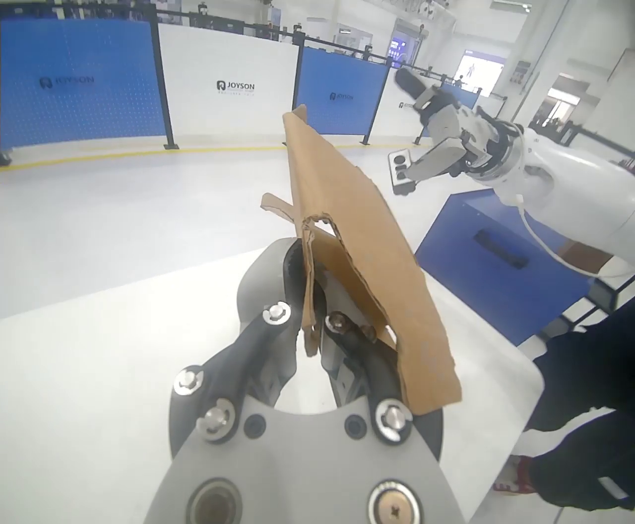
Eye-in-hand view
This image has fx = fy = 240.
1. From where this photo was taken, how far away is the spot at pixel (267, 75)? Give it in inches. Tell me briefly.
Seen from the camera, the spot at pixel (267, 75) lies at a depth of 102.2in.
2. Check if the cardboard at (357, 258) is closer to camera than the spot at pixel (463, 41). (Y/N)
Y.
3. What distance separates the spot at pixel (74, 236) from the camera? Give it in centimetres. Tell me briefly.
The spot at pixel (74, 236) has a depth from the camera of 142.9cm.
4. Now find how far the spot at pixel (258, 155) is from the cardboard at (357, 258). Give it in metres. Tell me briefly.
Between the cardboard at (357, 258) and the spot at pixel (258, 155), the distance is 3.190m.
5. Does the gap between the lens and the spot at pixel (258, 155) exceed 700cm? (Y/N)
N.
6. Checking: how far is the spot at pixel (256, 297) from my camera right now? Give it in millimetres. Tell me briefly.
The spot at pixel (256, 297) has a depth from the camera of 104mm.
